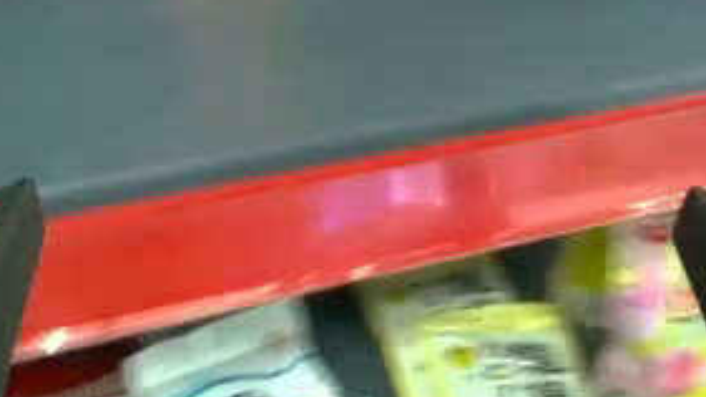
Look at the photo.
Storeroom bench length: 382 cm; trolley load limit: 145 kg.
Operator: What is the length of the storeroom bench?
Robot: The storeroom bench is 382 cm long.
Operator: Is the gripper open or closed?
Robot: It is open
Operator: For this image, determine the depth of the point at <36, 43>.
Robot: 0.312 metres
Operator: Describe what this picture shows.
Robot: A blurry close-up of a grey shelf with a glossy red front edge, with white, yellow and pink packages below it and dark gripper fingers at the left and right sides.
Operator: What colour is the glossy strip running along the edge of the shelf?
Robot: The glossy strip is red.
Operator: Checking: how far is the point at <207, 214> from the point at <187, 337>?
Robot: 0.410 metres
Operator: How far is the point at <483, 232> from where the picture was taken?
Robot: 0.282 metres
